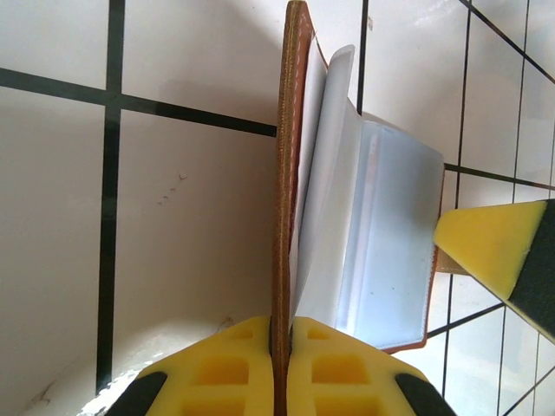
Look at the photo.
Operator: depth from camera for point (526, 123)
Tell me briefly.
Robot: Point (526, 123) sits 284 mm from the camera.
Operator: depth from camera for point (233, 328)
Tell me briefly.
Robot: Point (233, 328) sits 83 mm from the camera.
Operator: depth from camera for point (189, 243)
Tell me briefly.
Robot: Point (189, 243) sits 105 mm from the camera.
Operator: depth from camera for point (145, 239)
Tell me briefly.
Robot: Point (145, 239) sits 96 mm from the camera.
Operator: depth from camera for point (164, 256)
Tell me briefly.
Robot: Point (164, 256) sits 100 mm from the camera.
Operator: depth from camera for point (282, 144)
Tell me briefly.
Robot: Point (282, 144) sits 71 mm from the camera.
